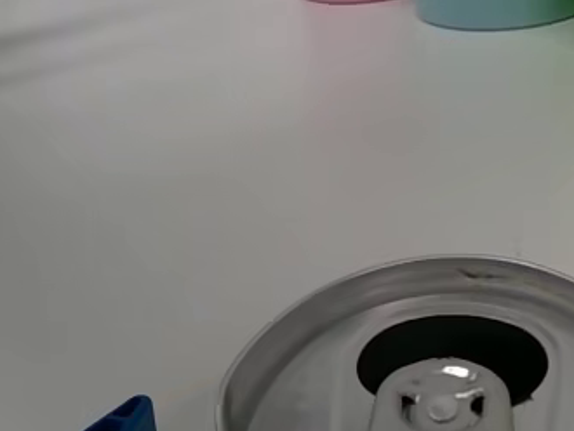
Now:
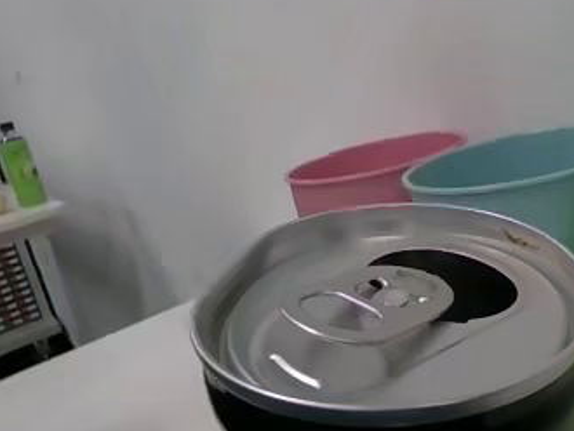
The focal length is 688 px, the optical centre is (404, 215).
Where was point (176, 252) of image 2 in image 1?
out of view
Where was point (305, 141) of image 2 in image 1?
out of view
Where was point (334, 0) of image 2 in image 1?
out of view
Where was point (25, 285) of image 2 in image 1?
out of view
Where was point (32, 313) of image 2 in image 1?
out of view
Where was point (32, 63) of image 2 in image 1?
out of view
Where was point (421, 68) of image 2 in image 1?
out of view
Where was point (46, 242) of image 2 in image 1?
out of view
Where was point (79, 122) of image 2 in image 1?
out of view
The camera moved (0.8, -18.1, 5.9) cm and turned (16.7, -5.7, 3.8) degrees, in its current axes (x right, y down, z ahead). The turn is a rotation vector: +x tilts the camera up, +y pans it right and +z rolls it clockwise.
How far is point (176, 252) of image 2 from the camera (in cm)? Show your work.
Same point in image 1: out of view, so can't triangulate
Depth by eye ≈ 146.7 cm
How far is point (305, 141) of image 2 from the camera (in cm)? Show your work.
Same point in image 1: out of view, so can't triangulate
Depth by eye ≈ 88.3 cm
